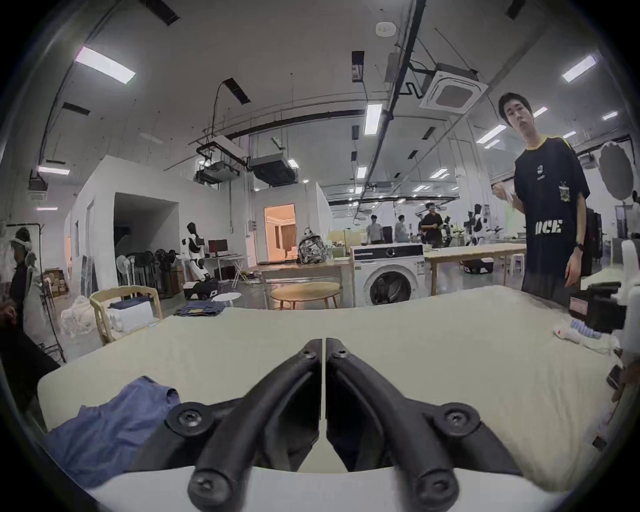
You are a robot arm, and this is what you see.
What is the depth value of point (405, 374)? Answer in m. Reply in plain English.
Point (405, 374) sits about 0.39 m away.
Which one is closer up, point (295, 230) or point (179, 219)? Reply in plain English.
Point (179, 219) is closer.
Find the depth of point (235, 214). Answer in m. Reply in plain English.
Its depth is about 5.80 m.
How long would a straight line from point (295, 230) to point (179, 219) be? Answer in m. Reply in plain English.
It's about 3.74 m.
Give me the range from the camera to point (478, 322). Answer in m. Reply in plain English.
Its depth is about 0.54 m.
